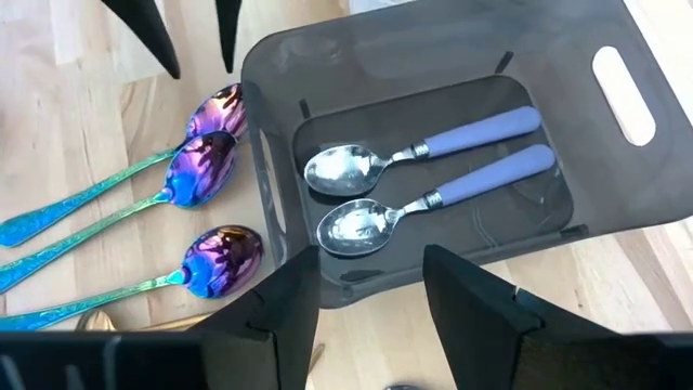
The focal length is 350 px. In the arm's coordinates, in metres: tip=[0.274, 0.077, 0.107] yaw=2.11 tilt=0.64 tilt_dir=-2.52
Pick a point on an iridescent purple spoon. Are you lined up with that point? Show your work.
Iridescent purple spoon: pixel (224, 254)
Where the gripper would land if it went straight down: (371, 276)
Offset right in the image: about -0.089 m
Offset up in the image: about 0.011 m
Image right, in the arm's axes = (cos(yaw), sin(yaw)) = (cos(2.11), sin(2.11)) = (-0.513, 0.858)
Image up, in the arm's axes = (-sin(yaw), cos(yaw)) = (-0.858, -0.513)
Move = offset right * image right + offset up * image up = -0.089 * (-0.513, 0.858) + 0.011 * (-0.858, -0.513) = (0.036, -0.082) m
Goal = tip + move = (0.274, 0.077) + (0.036, -0.082) = (0.310, -0.005) m
Distance to move = sqrt(0.036^2 + (-0.082)^2) = 0.090 m
Lined up (within 0.02 m)? 0.090 >= 0.02, so no
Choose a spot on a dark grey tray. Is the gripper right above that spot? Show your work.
Dark grey tray: pixel (379, 77)
Where the gripper would land if it went straight down: (371, 276)
Offset right in the image: about 0.007 m
Offset up in the image: about 0.128 m
Image right, in the arm's axes = (cos(yaw), sin(yaw)) = (cos(2.11), sin(2.11)) = (-0.513, 0.858)
Image up, in the arm's axes = (-sin(yaw), cos(yaw)) = (-0.858, -0.513)
Move = offset right * image right + offset up * image up = 0.007 * (-0.513, 0.858) + 0.128 * (-0.858, -0.513) = (-0.113, -0.060) m
Goal = tip + move = (0.274, 0.077) + (-0.113, -0.060) = (0.161, 0.017) m
Distance to move = sqrt((-0.113)^2 + (-0.060)^2) = 0.128 m
Lined up (within 0.02 m)? 0.128 >= 0.02, so no
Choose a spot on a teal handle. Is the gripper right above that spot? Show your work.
Teal handle: pixel (23, 226)
Where the gripper would land if it went straight down: (371, 276)
Offset right in the image: about -0.238 m
Offset up in the image: about 0.032 m
Image right, in the arm's axes = (cos(yaw), sin(yaw)) = (cos(2.11), sin(2.11)) = (-0.513, 0.858)
Image up, in the arm's axes = (-sin(yaw), cos(yaw)) = (-0.858, -0.513)
Move = offset right * image right + offset up * image up = -0.238 * (-0.513, 0.858) + 0.032 * (-0.858, -0.513) = (0.095, -0.221) m
Goal = tip + move = (0.274, 0.077) + (0.095, -0.221) = (0.369, -0.144) m
Distance to move = sqrt(0.095^2 + (-0.221)^2) = 0.241 m
Lined up (within 0.02 m)? 0.241 >= 0.02, so no
